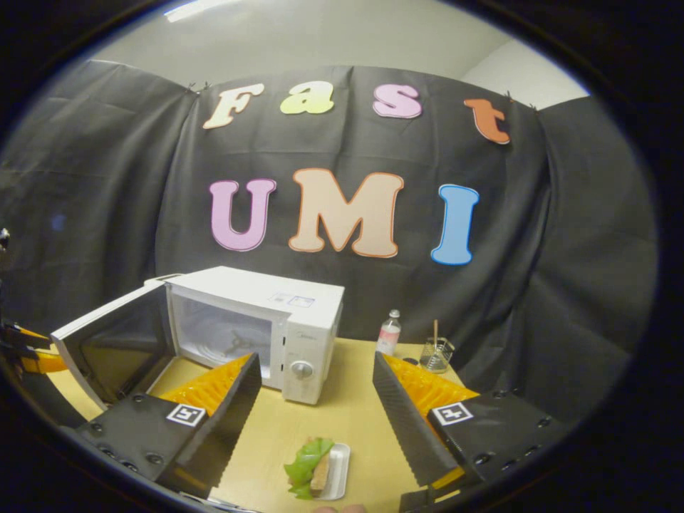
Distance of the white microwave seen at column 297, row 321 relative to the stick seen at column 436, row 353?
Approx. 467 millimeters.
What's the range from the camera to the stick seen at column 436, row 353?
Approx. 585 millimeters.
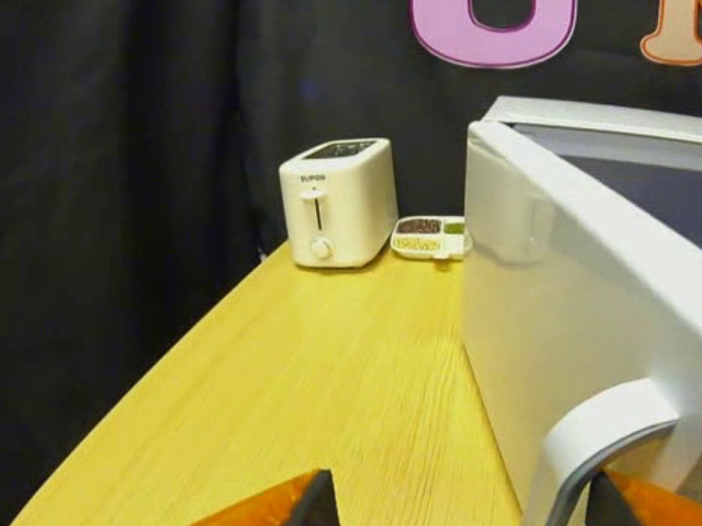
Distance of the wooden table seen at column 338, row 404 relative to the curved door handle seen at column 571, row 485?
Approx. 304 millimeters.
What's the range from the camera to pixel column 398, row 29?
Approx. 699 millimeters.
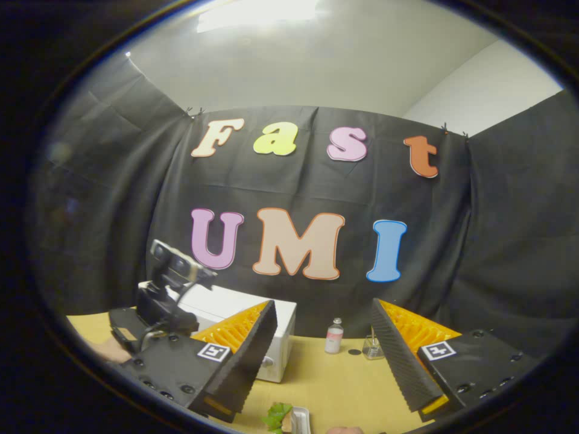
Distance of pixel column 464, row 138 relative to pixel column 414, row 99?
Approx. 1383 millimeters.
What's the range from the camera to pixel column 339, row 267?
Approx. 741 millimeters.
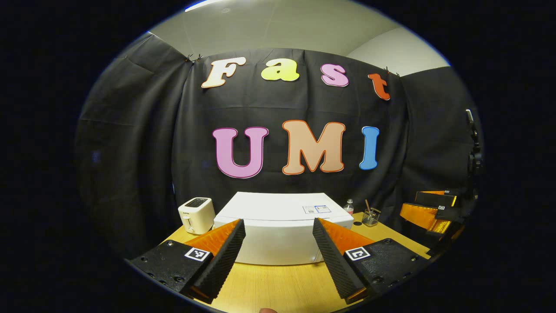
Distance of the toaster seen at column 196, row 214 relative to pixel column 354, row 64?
Approx. 1428 millimeters.
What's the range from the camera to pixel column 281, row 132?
Approx. 691 millimeters.
